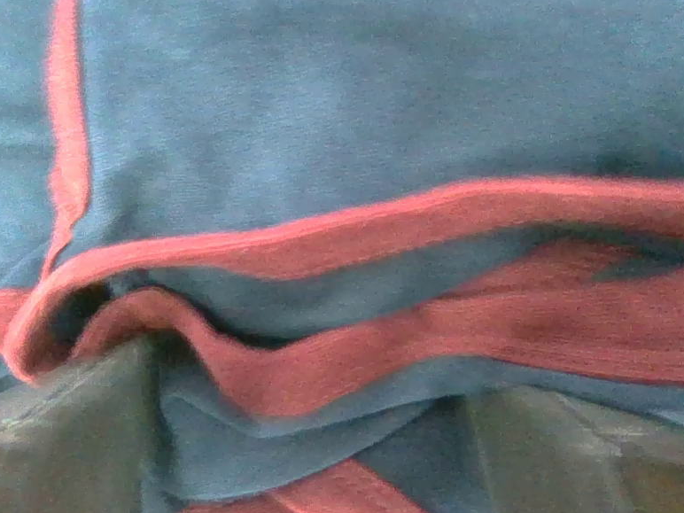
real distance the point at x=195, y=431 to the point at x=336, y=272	47 mm
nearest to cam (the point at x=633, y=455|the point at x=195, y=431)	The point at x=633, y=455
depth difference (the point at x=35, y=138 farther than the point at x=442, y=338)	22 mm
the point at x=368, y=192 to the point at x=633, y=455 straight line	69 mm
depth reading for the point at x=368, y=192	120 mm
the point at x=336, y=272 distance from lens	117 mm
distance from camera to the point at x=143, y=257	115 mm
